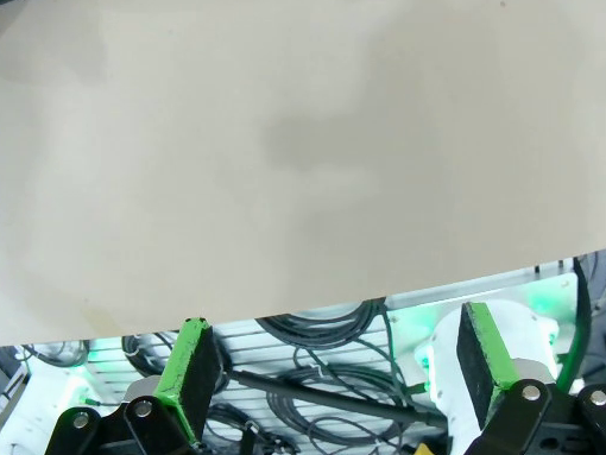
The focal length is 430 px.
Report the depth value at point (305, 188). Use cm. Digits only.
28.0

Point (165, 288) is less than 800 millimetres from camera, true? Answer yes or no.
yes

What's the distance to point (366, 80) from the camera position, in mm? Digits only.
233

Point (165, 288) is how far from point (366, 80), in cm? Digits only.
24.0

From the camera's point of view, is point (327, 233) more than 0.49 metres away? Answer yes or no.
no

